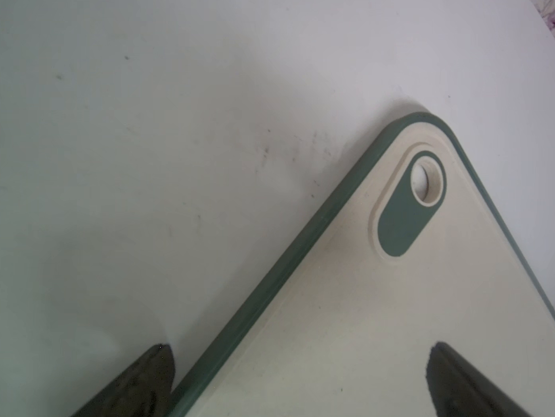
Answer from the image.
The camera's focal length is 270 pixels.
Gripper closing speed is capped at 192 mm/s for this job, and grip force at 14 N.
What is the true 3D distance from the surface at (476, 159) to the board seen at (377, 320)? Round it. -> 12 centimeters
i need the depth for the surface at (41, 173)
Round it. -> 8 centimeters
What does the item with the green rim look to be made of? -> It looks like it's made of plastic.
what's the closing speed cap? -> 192 mm/s
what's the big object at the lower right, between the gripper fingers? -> looks like a cutting board
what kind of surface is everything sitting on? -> a white, slightly marked flat surface
